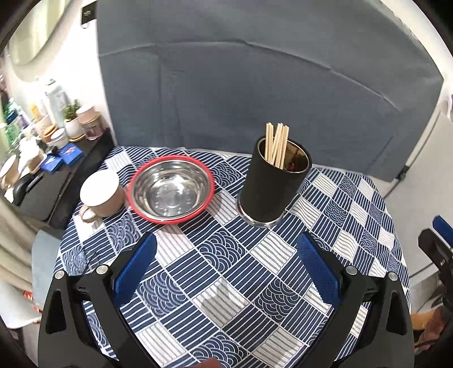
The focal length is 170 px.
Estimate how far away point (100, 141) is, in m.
0.407
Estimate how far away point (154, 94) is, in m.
0.373
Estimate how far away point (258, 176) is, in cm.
29.1
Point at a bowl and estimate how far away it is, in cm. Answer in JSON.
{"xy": [170, 189], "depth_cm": 38.1}
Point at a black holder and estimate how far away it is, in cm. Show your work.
Position in the image: (269, 188)
Edges: (247, 174), (297, 190)
Size in pixels = √((297 - 247)² + (190 - 174)²) = 52 px
Actual size ≈ 9.7 cm
Distance = focal length · actual size / size in pixels = 170 · 9.7 / 52 = 31.7 cm
